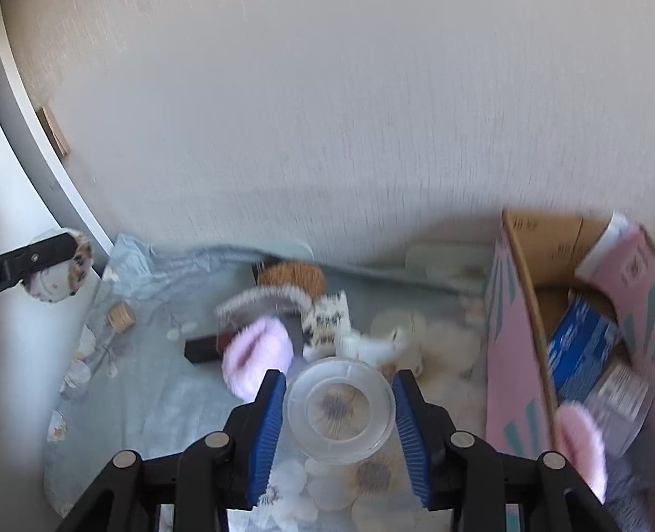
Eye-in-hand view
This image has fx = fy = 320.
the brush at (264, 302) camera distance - 290 mm
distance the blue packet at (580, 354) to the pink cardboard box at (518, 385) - 102 mm
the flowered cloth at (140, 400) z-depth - 269 mm
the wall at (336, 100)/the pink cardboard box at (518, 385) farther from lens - the wall
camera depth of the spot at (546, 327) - 240 mm
